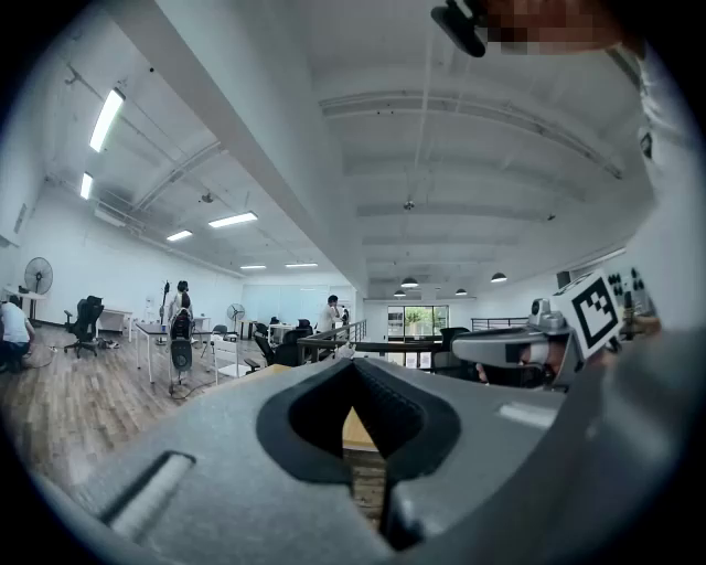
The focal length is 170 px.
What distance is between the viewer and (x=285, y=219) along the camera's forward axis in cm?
408.8

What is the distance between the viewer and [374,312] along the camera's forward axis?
21.617 feet

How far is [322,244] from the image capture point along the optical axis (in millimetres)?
2166

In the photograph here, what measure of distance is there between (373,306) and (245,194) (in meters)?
5.636

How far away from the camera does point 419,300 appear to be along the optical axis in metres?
6.503

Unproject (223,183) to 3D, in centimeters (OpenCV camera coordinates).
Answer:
(-259.3, -192.3, 257.7)

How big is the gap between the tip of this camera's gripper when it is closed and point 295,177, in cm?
144.3

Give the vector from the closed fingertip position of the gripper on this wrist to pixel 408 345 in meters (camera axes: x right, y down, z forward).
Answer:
(0.494, 0.544, 1.277)

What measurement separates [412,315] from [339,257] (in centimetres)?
486.2

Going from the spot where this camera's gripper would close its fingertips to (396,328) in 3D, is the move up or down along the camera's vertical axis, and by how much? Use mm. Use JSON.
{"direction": "down", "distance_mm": 1878}

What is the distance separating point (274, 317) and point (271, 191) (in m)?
6.106

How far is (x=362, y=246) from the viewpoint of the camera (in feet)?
18.130

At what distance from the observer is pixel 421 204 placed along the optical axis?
367.1 centimetres

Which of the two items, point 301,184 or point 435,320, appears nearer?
point 301,184

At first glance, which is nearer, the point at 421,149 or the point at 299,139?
the point at 299,139

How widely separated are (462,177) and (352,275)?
10.579ft

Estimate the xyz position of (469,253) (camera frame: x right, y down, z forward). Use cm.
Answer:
(444.4, -98.9, 554.4)

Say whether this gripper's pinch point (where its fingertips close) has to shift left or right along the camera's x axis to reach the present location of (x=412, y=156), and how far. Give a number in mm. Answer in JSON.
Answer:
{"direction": "right", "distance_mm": 978}

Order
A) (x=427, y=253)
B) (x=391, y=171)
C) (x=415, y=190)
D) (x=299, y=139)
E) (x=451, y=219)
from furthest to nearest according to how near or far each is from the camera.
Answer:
(x=427, y=253) > (x=451, y=219) > (x=415, y=190) > (x=391, y=171) > (x=299, y=139)

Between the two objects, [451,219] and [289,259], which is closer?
[451,219]

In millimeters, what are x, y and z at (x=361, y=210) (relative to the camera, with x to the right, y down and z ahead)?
(215, -1688, 3888)

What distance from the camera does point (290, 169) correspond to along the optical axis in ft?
3.554

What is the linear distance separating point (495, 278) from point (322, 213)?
5.690 m

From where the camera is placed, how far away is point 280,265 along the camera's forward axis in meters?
6.707

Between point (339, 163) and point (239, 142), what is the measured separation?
79.39 inches

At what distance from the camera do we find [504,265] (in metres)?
5.389

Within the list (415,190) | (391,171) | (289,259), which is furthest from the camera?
(289,259)
